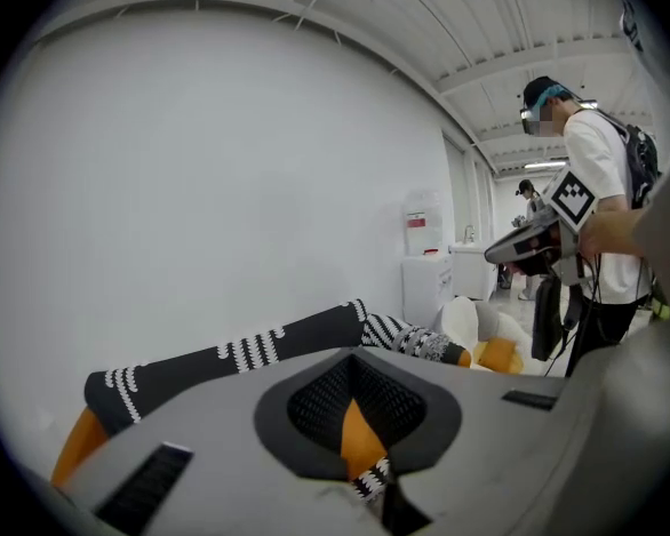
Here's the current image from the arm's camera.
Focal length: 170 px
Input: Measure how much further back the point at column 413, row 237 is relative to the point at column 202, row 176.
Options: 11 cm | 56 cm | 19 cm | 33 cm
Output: 56 cm
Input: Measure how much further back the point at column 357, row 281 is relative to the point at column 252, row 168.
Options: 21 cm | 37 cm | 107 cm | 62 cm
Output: 37 cm
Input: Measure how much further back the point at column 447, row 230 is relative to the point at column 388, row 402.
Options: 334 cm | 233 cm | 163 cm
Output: 163 cm
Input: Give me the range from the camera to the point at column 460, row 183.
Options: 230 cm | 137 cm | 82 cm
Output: 230 cm
